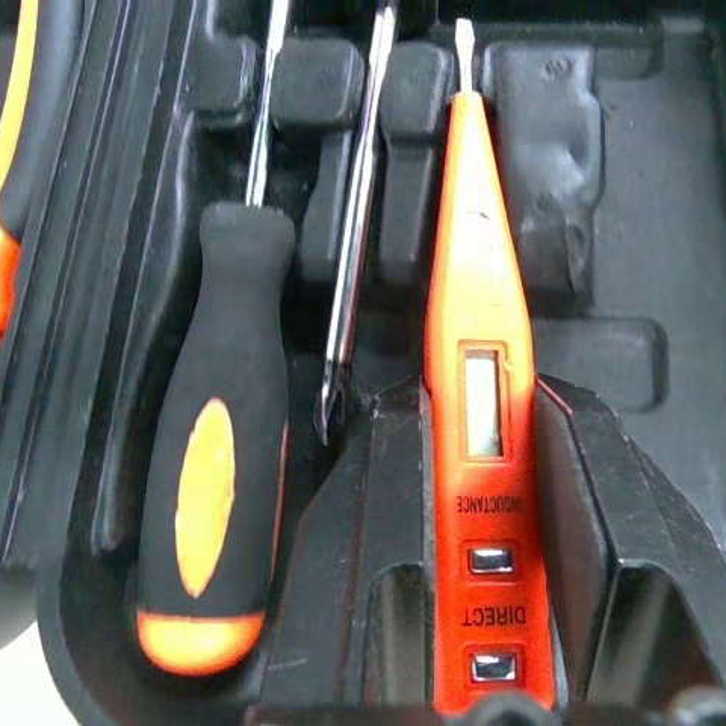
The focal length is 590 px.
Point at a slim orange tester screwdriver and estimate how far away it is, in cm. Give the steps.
Location: (478, 409)
Edges: (425, 367), (532, 364)
Size in the image = √((532 - 425)² + (367 - 364)²) = 107 px
Real size ≈ 1.6 cm
Depth = focal length · real size / size in the image = 590 · 1.6 / 107 = 8.8 cm
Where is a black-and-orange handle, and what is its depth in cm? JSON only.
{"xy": [218, 515], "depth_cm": 9.3}
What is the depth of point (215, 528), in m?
0.093
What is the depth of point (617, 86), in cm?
13.2
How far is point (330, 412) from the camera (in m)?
0.108
